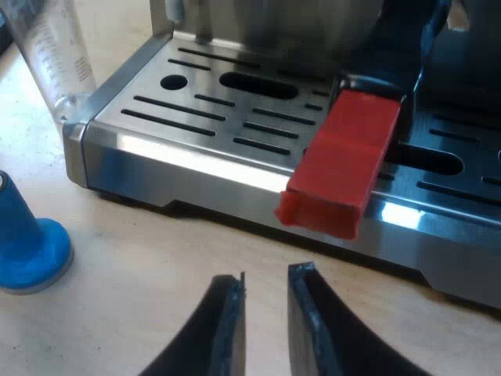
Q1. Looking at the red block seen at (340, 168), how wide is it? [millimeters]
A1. 21 millimeters

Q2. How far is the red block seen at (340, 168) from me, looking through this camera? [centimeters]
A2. 13.1 centimeters

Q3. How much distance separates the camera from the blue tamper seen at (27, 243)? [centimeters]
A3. 27.7 centimeters

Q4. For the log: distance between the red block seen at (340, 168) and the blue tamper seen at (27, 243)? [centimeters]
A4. 21.5 centimeters

